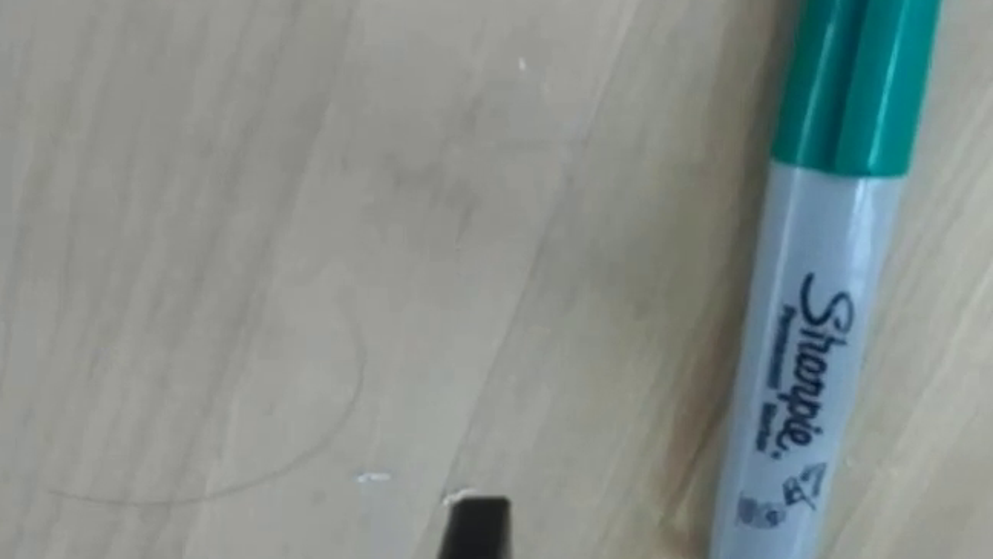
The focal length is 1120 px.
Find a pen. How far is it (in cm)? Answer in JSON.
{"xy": [855, 81], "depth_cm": 16.7}
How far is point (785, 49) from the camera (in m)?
0.179
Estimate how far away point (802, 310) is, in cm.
18.1
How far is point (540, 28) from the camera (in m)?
0.179
